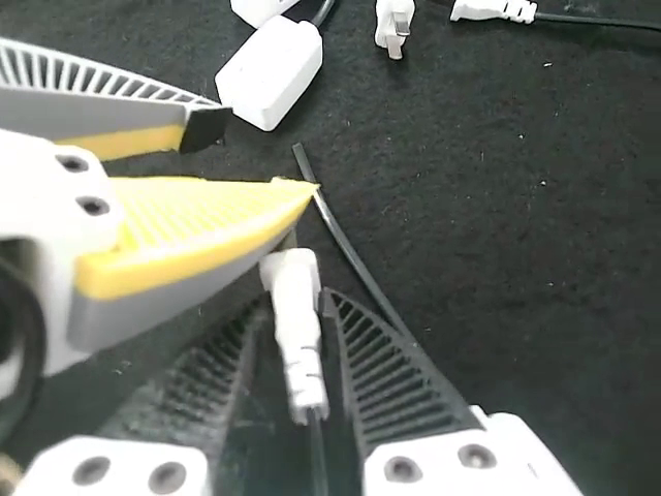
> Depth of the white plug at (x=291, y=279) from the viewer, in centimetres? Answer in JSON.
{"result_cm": 12.1}
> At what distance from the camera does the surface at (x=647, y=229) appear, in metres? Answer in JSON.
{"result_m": 0.202}
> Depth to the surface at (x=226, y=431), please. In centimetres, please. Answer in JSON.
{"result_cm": 8.2}
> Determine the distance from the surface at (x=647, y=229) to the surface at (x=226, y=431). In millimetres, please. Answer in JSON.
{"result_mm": 200}
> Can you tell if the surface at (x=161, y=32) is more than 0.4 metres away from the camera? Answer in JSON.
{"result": false}
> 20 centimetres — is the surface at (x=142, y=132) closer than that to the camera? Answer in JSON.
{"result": true}
